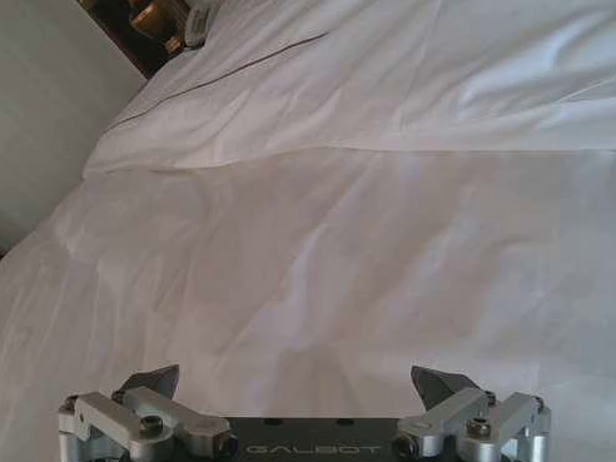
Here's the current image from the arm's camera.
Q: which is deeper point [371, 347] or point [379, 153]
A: point [379, 153]
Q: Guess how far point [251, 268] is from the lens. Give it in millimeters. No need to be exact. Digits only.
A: 475
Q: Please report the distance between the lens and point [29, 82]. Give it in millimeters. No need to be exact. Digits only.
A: 3138
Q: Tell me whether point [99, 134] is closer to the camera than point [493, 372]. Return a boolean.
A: False
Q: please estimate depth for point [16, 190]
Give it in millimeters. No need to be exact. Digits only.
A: 3143
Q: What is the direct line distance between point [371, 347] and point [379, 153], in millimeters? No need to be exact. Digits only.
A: 226
